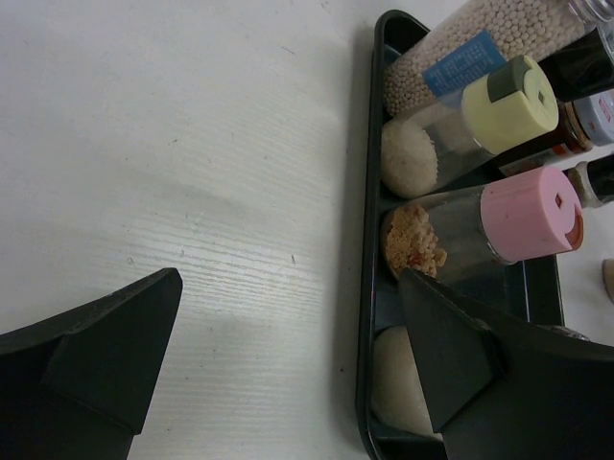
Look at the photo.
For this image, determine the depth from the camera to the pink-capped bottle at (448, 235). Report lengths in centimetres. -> Maybe 22.5 centimetres.
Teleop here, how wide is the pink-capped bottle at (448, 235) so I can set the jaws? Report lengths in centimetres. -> Maybe 4.7 centimetres.
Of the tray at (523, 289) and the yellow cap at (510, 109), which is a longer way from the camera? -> It's the tray.
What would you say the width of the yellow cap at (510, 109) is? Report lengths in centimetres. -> Around 5.5 centimetres across.
